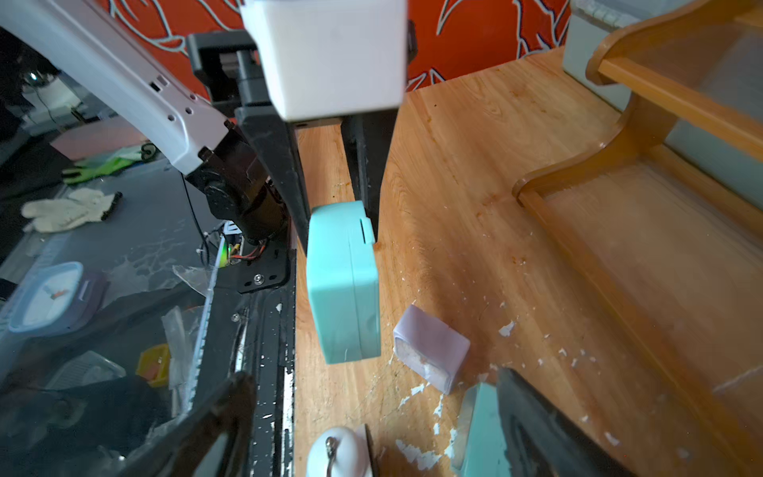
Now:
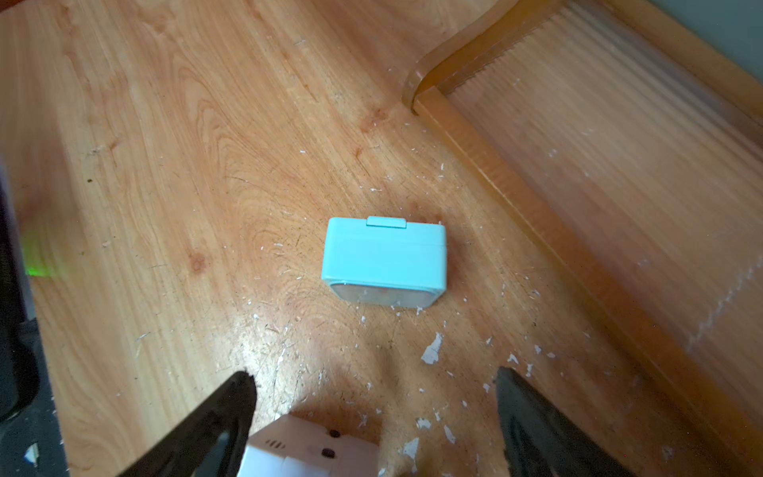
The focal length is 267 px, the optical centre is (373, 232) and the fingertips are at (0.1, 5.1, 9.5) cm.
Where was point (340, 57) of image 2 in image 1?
[476, 166]
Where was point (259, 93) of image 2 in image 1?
[426, 175]
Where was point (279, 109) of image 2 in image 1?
[436, 184]
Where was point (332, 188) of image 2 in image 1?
[459, 228]
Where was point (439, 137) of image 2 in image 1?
[532, 216]
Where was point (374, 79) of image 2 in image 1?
[495, 180]
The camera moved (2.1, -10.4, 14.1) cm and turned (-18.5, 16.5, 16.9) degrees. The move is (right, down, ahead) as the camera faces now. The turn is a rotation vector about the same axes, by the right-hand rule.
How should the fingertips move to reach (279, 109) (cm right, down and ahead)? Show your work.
Same point in image 1: (436, 184)
Lens distortion: small
Corrected for the turn = (436, 184) rotated by (18.5, -16.5, -16.9) degrees = (329, 82)
Shift in x = 329 - 279 = 50 px
Pixels from centre = 329 - 373 = -44 px
Depth = (focal length * move right - pixels from centre * move ahead) / shift = (267 * 2.1 - (-44) * 14.1) / 50 = (560.7 - (-620.4)) / 50 = 1181.1 / 50 = 23.6 cm
Right of the camera ~ -8.3 cm
Down from the camera ~ -10.1 cm
Offset = (right, down, depth) - fingertips = (-8.3, -10.1, 23.6) - (0.1, 5.1, 9.5) = (-8.4, -15.2, 14.1) cm
If I closed now, would that point be between the fingertips? no
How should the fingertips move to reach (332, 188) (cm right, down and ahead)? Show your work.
Same point in image 1: (459, 228)
Lens distortion: small
Corrected for the turn = (459, 228) rotated by (18.5, -16.5, -16.9) degrees = (365, 127)
Shift in y = 127 - 188 = -61 px
Pixels from centre = 127 - 232 = -105 px
Depth = (focal length * move down - pixels from centre * move ahead) / shift = (267 * (-10.4) - (-105) * 14.1) / (-61) = (-2776.8 - (-1480.5)) / (-61) = -1296.3 / (-61) = 21.3 cm
Right of the camera ~ -3.3 cm
Down from the camera ~ -3.3 cm
Offset = (right, down, depth) - fingertips = (-3.3, -3.3, 21.3) - (0.1, 5.1, 9.5) = (-3.4, -8.4, 11.8) cm
If I closed now, would that point be between the fingertips? no
